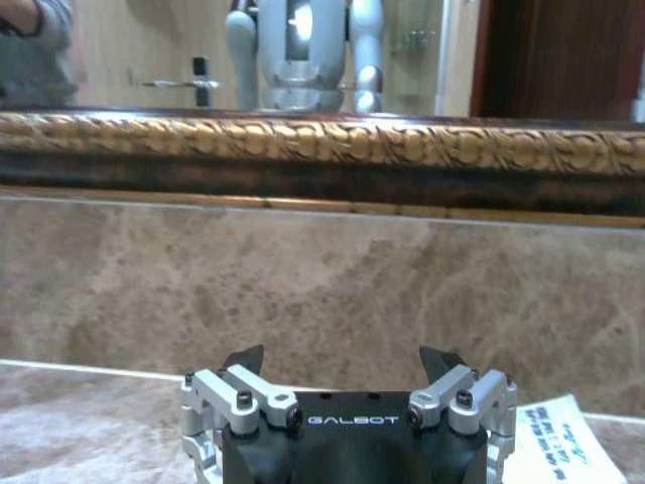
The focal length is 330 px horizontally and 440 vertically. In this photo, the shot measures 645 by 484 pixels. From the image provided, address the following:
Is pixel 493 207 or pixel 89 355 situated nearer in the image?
pixel 493 207

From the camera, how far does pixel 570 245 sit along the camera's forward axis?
0.24 m

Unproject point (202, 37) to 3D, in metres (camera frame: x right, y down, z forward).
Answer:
(-0.686, -0.882, 1.812)

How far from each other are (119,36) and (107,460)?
174.3 centimetres

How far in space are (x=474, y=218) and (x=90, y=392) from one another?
1.124ft

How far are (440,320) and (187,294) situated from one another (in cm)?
21.6

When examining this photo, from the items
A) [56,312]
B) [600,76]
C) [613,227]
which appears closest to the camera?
[613,227]

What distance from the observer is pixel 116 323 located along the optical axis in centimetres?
30.0

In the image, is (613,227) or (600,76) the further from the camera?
(600,76)

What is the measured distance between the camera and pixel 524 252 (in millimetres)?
249

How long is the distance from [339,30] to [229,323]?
0.71 meters

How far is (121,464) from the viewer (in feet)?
0.75

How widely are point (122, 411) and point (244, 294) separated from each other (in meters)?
0.12

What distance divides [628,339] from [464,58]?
3.275 ft

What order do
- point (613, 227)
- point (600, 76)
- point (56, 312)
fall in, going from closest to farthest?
1. point (613, 227)
2. point (56, 312)
3. point (600, 76)

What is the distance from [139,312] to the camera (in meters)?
0.29

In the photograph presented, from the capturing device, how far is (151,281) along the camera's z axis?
11.37 inches

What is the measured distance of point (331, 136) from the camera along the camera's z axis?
0.24 meters

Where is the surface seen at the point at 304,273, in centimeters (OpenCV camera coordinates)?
(-1.7, 1.5, 27.2)

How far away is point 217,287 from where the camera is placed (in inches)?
11.13

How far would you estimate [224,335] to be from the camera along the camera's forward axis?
289 millimetres

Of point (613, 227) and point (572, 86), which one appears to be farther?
point (572, 86)

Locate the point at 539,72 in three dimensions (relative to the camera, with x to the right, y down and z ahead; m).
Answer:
(0.585, -0.363, 0.888)
